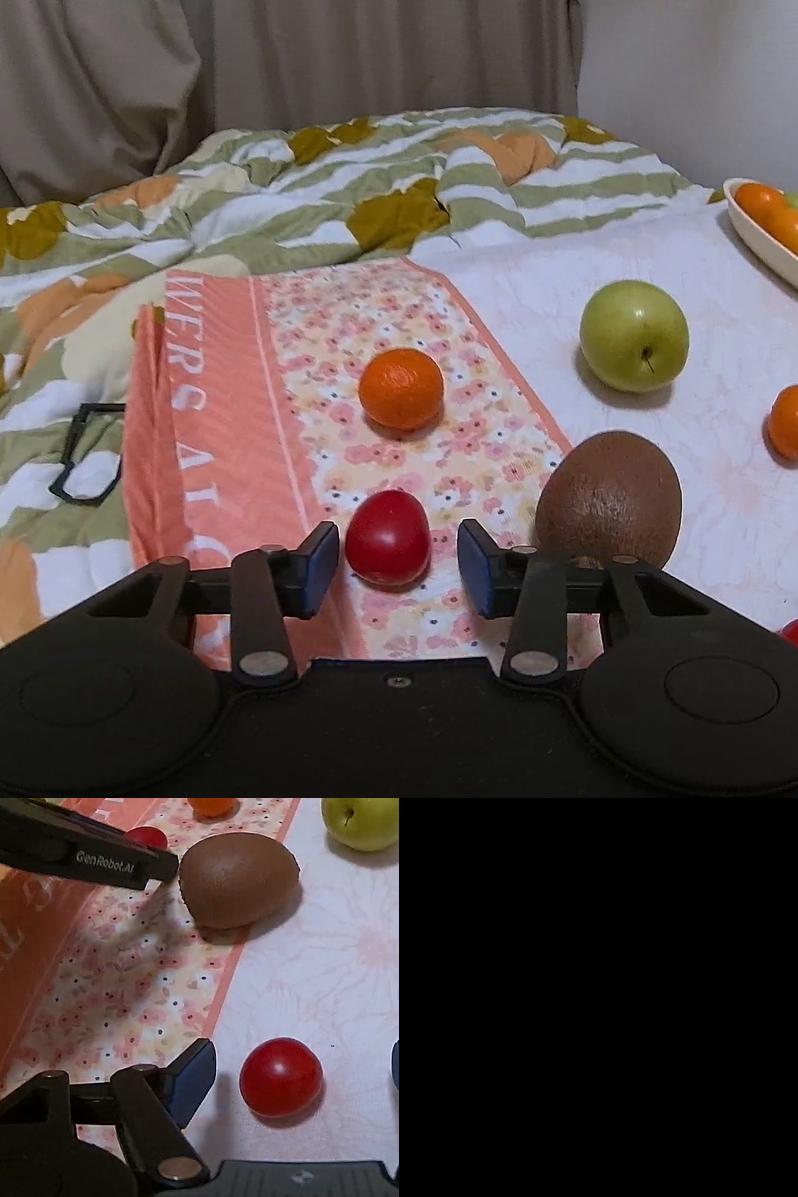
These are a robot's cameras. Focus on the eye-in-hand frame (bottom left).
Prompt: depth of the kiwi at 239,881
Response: 20.0 cm

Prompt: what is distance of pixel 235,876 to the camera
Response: 20.0 cm

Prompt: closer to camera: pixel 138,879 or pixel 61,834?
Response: Pixel 61,834

